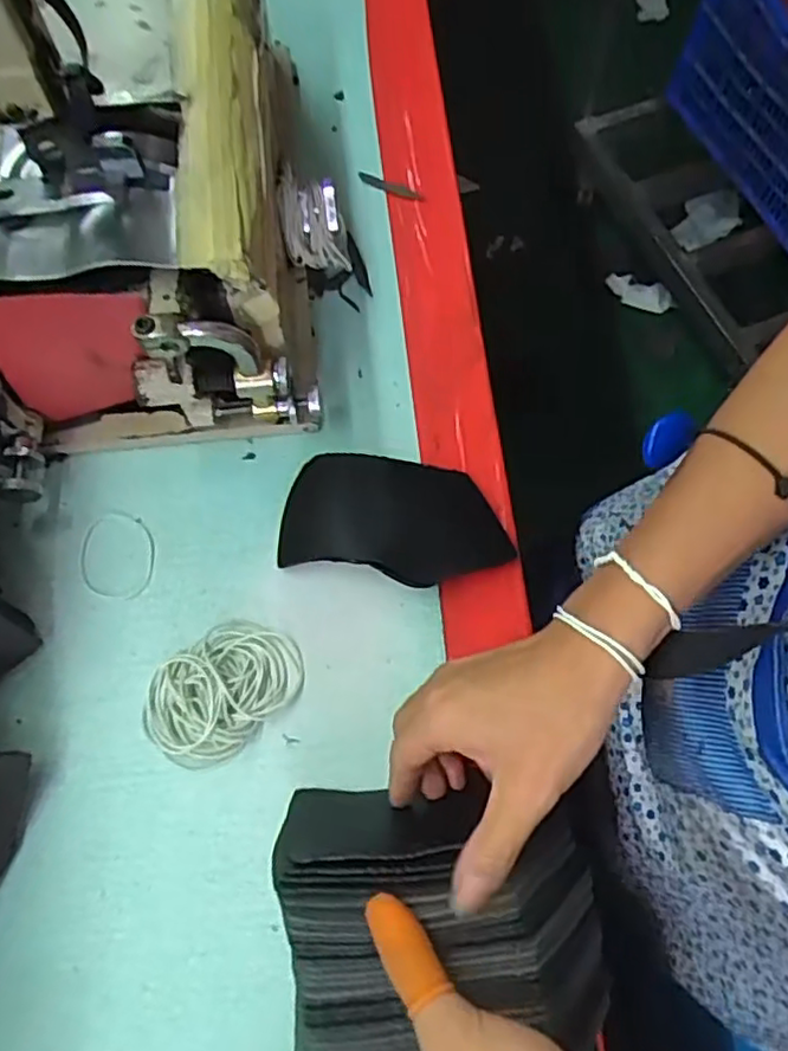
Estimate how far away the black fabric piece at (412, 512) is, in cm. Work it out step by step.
Edge pixels: (282, 515), (516, 550)
True span ~ 15.0 cm
Apparent span = sqrt((516 - 282)**2 + (550 - 515)**2) = 237 px
Focal length ~ 730 px
Distance = focal length * true span / apparent span = 730 * 15.0 / 237 = 46.2 cm
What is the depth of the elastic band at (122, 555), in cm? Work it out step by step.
Edge pixels: (118, 512), (118, 599)
True span ~ 5.6 cm
Apparent span = 599 - 512 = 87 px
Distance = focal length * true span / apparent span = 730 * 5.6 / 87 = 47.0 cm
